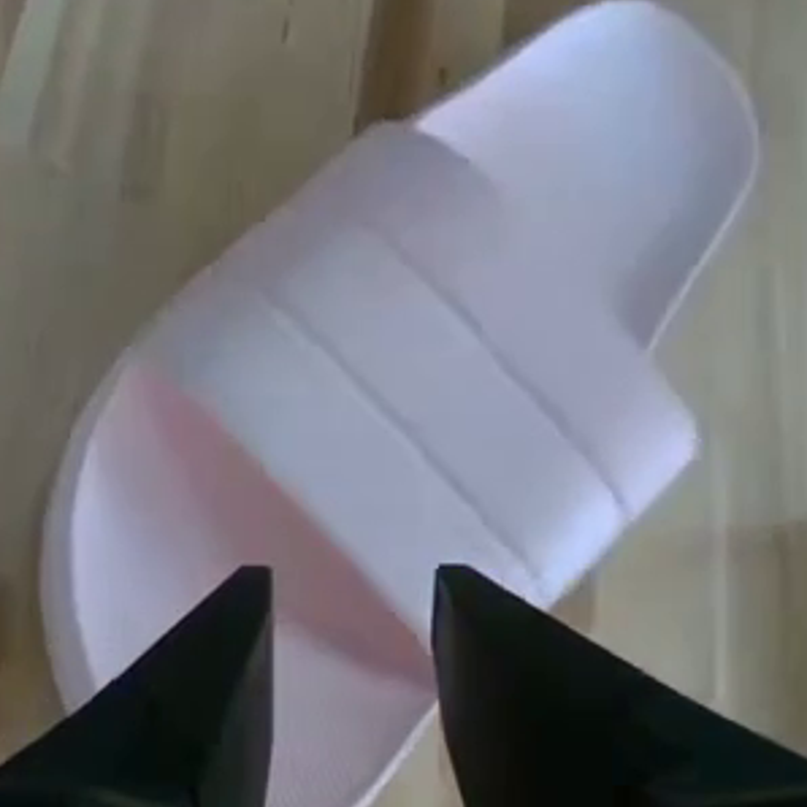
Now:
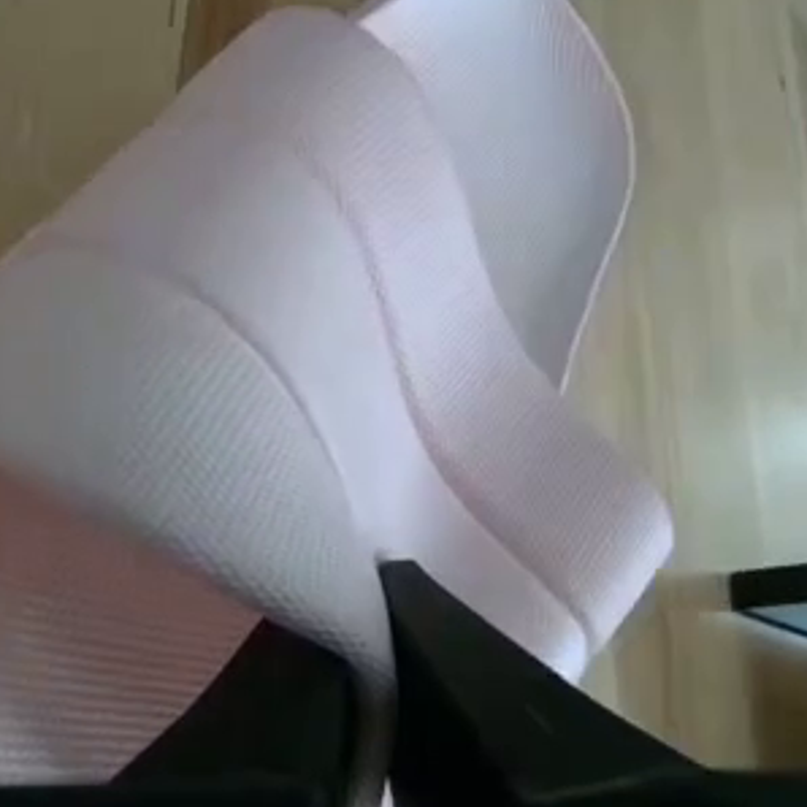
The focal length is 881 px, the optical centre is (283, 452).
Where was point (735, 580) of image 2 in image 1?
out of view
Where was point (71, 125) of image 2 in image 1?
[283, 174]
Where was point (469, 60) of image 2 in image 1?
[590, 88]
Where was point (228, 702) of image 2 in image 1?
on the gripper
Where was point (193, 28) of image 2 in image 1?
[369, 93]
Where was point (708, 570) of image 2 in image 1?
out of view
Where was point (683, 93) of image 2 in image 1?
out of view
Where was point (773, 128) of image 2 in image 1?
out of view
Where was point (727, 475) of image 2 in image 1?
out of view
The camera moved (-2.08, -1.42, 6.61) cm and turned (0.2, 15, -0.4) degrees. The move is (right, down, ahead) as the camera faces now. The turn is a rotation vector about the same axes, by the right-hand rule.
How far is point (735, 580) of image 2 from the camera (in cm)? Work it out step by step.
In image 1: out of view, so can't triangulate
Depth by eye ≈ 25.5 cm
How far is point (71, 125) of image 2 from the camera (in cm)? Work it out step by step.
In image 1: (283, 174)
Lens distortion: small
Without the rotation = (283, 174) rotated by (-0.2, -15, 0.4) degrees = (49, 167)
Disparity in y = 167 - 125 = 42 px
Pixels from centre = 167 - 452 = -285 px
Depth = (focal length × move down - pixels from centre × move ahead) / disparity = (881 × (-1.42) - (-285) × 6.61) / 42 = (-1251.02 - (-1883.85)) / 42 = 632.83 / 42 = 15.1 cm
